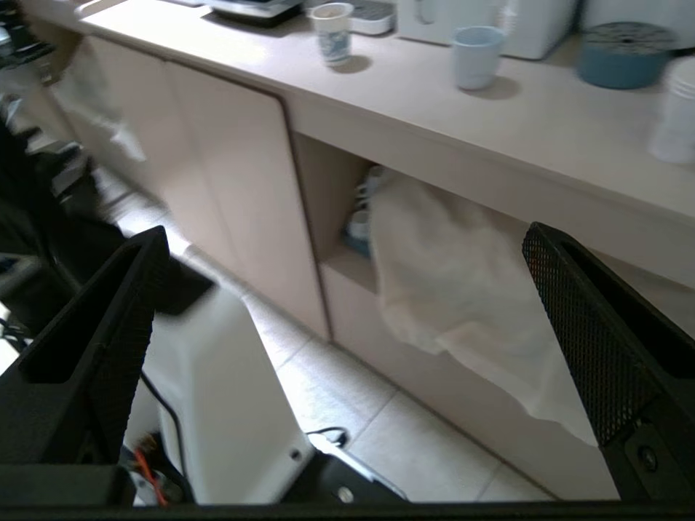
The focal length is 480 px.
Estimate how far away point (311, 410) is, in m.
1.382
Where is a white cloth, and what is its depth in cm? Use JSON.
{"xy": [461, 308], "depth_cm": 100.5}
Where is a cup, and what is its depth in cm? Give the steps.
Pixel: (480, 38)
Edge pixels: (453, 58), (500, 58)
Size in the image = 500 - 453 = 47 px
Actual size ≈ 6.7 cm
Depth = focal length × actual size / size in the image = 480 × 6.7 / 47 = 68.4 cm
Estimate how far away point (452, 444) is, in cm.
123.9
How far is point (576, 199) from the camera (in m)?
0.592
